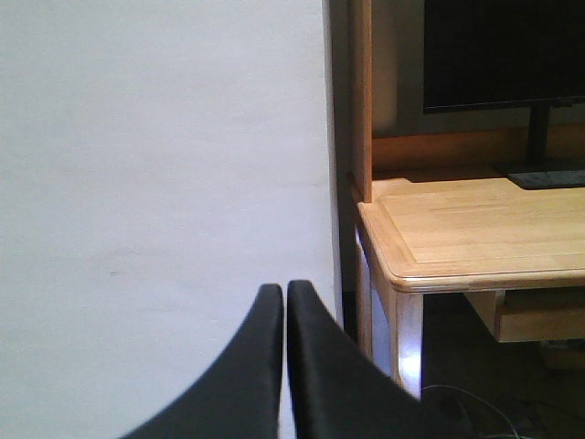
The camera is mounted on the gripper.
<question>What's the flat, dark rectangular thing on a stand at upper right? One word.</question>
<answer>Monitor</answer>
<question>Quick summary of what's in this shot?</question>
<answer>A plain pale wall or panel fills the left side, with a wooden desk holding a dark screen on the right and the dark gripper jaws at the bottom.</answer>
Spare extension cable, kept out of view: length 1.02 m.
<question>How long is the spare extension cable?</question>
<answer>The spare extension cable is 1.02 m long.</answer>
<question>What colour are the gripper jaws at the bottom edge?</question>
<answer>They are black.</answer>
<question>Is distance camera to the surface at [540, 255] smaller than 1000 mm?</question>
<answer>Yes.</answer>
